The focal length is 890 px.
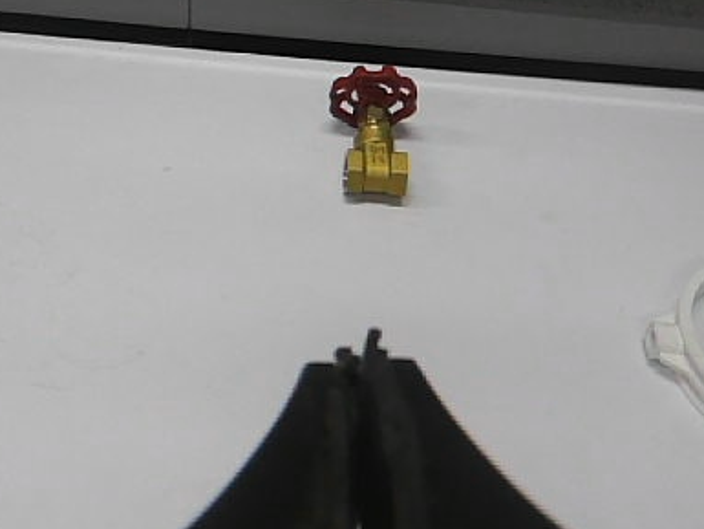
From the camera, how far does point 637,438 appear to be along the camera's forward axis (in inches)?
16.15

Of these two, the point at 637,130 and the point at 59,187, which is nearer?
the point at 59,187

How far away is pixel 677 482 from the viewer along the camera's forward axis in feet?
1.30

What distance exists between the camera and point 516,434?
40.4 centimetres

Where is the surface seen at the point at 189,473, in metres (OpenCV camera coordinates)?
(-0.067, 0.085, 0.374)

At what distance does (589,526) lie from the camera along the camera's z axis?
378 millimetres

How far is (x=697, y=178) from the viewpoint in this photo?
1.772ft

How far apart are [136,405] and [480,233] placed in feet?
0.67

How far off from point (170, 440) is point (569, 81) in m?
0.36

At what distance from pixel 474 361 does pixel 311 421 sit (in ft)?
1.08

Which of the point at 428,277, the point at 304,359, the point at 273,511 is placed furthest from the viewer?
the point at 428,277

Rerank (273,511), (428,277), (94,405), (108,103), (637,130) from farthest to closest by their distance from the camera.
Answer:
(637,130) → (108,103) → (428,277) → (94,405) → (273,511)

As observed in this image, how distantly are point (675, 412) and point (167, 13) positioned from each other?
38.1 cm

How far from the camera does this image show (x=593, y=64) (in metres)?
0.60

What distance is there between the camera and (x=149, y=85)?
54.5 cm

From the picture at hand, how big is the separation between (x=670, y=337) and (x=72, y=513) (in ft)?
0.92

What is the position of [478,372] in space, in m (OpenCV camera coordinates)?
(0.059, 0.051, 0.425)

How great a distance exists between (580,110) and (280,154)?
201 mm

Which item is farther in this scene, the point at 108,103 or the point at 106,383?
the point at 108,103

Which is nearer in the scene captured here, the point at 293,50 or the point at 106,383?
the point at 106,383

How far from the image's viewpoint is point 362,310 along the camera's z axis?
444 millimetres

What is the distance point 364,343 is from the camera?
0.43 meters

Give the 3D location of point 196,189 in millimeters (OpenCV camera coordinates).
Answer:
(-85, -41, 488)
